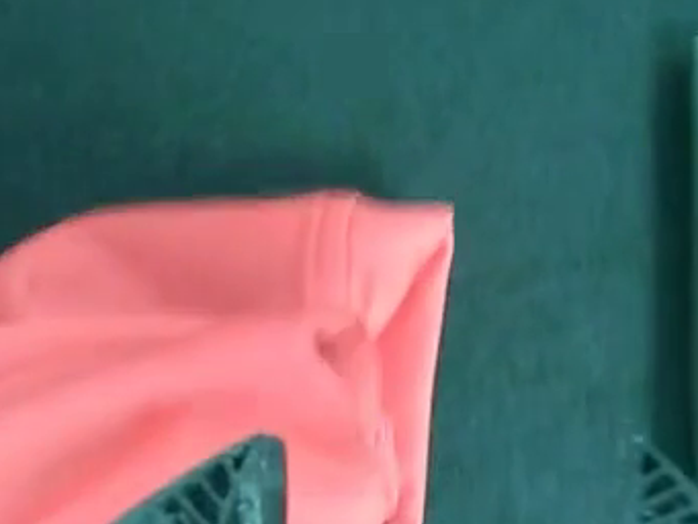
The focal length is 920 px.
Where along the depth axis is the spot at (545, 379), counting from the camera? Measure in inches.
around 8.5 in
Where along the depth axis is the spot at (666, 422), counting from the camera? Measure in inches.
around 8.4 in
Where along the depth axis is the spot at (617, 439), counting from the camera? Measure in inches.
around 8.5 in
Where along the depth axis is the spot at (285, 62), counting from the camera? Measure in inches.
around 8.8 in
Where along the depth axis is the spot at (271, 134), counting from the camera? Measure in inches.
around 8.7 in
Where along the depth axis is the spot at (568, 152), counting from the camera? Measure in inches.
around 8.6 in
